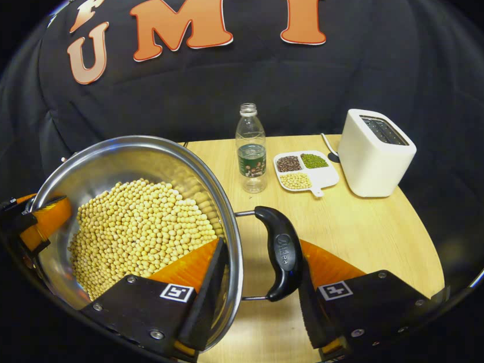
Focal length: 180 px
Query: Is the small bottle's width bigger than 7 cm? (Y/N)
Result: N.
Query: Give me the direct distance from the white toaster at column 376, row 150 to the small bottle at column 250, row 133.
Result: 25.2 cm.
